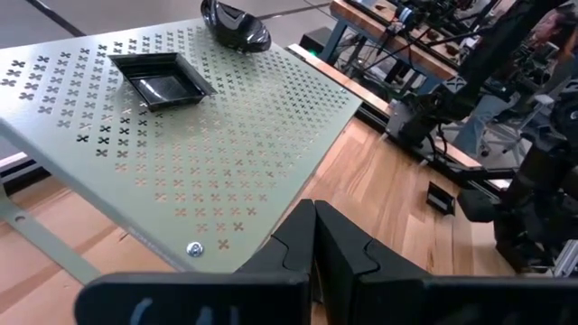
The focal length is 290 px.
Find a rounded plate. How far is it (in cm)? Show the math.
Pixel: (234, 22)
Opposite edges: (201, 15), (271, 43)
Size in pixels = √((271 − 201)² + (43 − 15)²) = 75 px
True size ≈ 8.4 cm
Distance = focal length × true size / size in pixels = 290 × 8.4 / 75 = 32.5 cm
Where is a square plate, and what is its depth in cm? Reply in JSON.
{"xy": [163, 77], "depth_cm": 24.5}
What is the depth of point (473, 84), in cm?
55.4
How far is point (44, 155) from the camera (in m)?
0.164
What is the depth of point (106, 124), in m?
0.195
